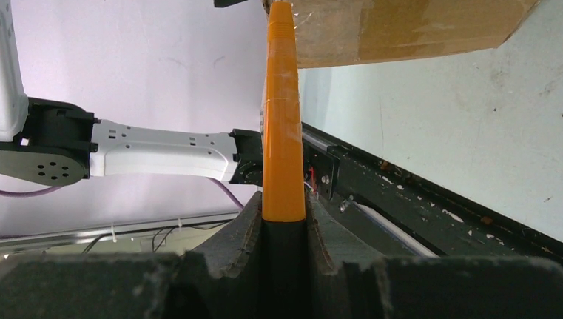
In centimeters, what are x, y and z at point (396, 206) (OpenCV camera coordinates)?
(13.4, 5.4, 36.7)

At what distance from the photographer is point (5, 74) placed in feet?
0.994

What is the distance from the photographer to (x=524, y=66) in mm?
232

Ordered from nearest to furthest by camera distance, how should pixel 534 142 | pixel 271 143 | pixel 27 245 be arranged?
pixel 271 143, pixel 534 142, pixel 27 245

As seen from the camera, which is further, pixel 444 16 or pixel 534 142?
pixel 534 142

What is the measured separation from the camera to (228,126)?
0.827 m

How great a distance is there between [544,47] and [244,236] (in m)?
0.255

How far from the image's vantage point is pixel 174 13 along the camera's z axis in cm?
70.4

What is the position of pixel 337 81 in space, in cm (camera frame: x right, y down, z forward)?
(8.5, -11.7, 48.1)

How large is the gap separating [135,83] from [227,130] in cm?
24.0

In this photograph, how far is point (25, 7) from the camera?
2.005 feet

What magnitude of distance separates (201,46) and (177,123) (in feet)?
0.621

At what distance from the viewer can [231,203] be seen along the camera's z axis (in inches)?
35.05

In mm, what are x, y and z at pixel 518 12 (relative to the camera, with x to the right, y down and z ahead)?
(162, -101, 214)

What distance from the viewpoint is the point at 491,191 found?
26.1 centimetres

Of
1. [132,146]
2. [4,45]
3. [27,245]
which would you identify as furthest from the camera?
[27,245]

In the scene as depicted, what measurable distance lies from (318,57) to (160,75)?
0.603 m

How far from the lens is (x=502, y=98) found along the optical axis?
24.9cm

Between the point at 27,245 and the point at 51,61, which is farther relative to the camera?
the point at 27,245

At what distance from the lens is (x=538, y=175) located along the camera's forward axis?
0.226m

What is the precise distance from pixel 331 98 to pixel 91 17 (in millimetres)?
529

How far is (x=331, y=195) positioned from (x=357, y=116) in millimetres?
134
